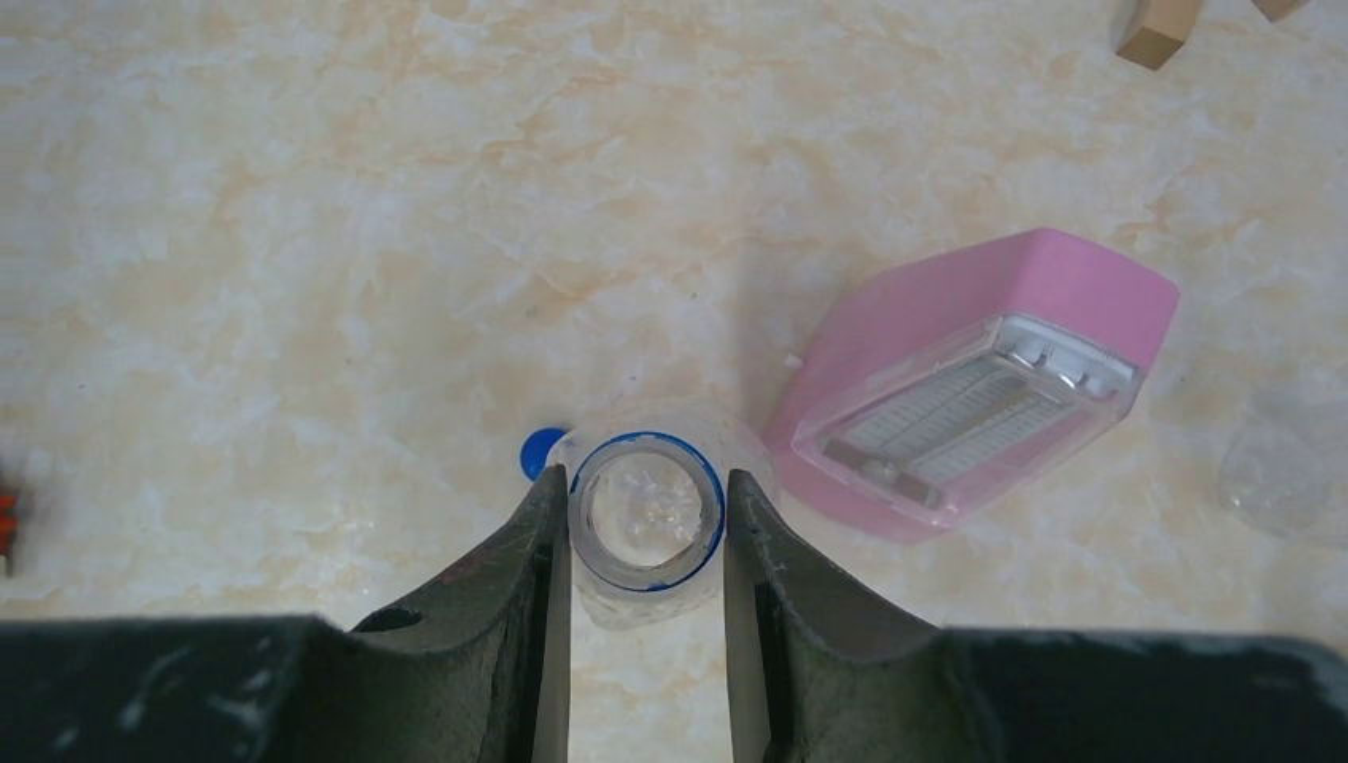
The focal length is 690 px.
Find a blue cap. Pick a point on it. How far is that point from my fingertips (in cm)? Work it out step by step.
Where the fingertips would meet: pixel (656, 481), depth ~ 14.9 cm
Blue cap: pixel (541, 441), depth ~ 35.0 cm
Forward = object depth - fingertip depth = 35.0 - 14.9 = 20.1 cm
Right of the fingertips ~ -6.4 cm
Down from the fingertips ~ 0.7 cm
Total distance = sqrt(forward**2 + right**2 + down**2) = sqrt(20.1**2 + (-6.4)**2 + 0.7**2) = 21.1 cm
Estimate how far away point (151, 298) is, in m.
0.38
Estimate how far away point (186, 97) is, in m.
0.40
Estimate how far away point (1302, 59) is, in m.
0.39
